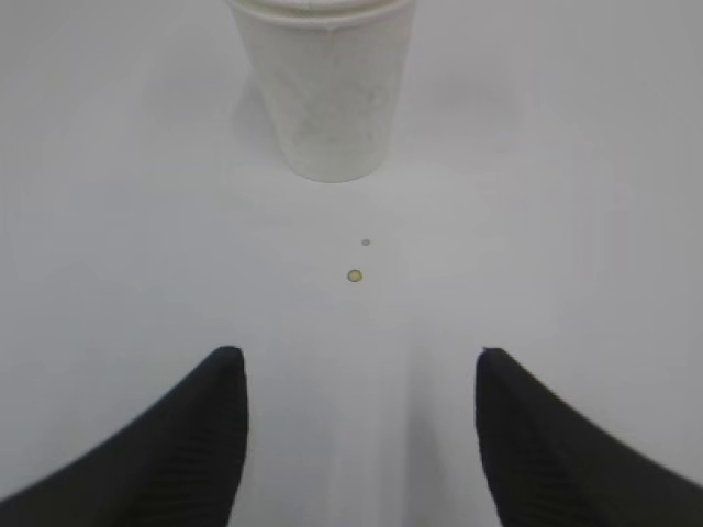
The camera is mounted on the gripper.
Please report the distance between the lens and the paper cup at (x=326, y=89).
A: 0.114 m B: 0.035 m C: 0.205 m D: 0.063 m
C

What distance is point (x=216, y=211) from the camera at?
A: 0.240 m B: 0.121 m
A

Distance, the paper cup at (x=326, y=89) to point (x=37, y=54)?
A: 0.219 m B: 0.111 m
A

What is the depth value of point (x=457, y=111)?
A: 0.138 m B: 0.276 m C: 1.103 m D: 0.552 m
B

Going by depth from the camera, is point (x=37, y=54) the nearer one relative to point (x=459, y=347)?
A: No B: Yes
A

